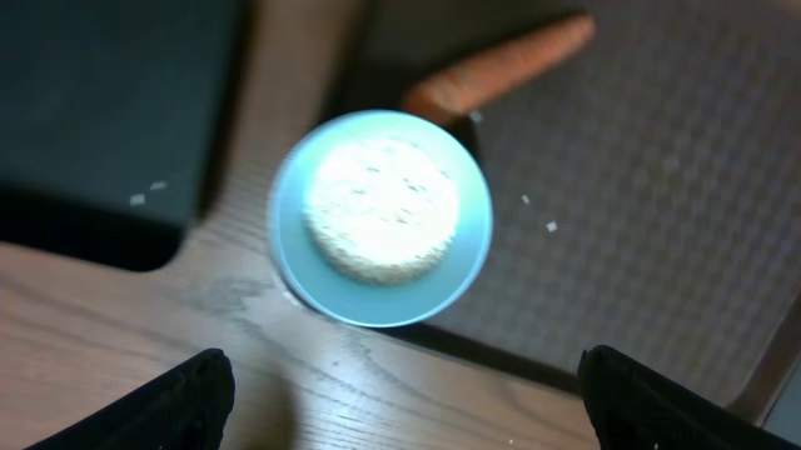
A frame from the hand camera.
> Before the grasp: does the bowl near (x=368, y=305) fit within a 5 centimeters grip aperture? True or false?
false
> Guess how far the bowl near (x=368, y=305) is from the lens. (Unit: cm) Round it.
approximately 25 centimeters
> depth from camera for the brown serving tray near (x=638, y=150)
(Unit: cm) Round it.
approximately 28 centimeters
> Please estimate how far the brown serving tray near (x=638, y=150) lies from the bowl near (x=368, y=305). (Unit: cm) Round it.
approximately 21 centimeters
